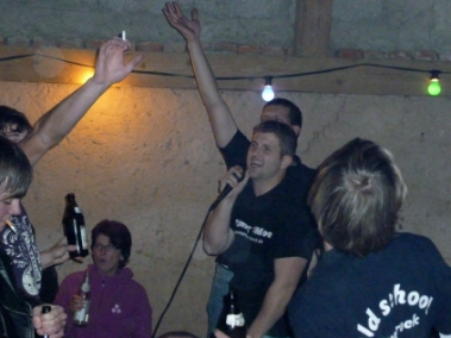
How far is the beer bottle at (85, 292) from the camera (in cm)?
410.0
